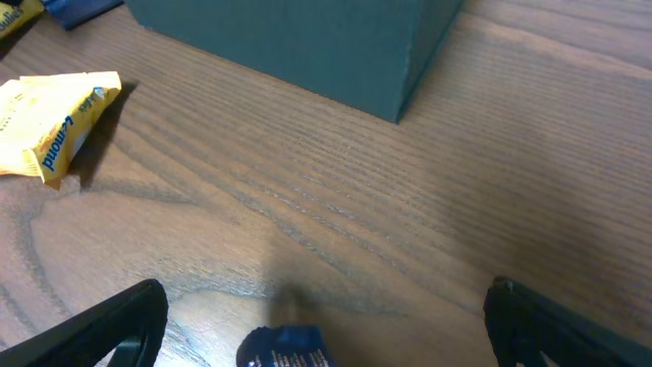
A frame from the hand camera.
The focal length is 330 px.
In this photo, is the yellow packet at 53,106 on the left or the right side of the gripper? left
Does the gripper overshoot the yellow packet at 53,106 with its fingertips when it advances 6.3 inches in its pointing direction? Yep
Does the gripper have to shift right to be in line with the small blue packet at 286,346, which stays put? Nope
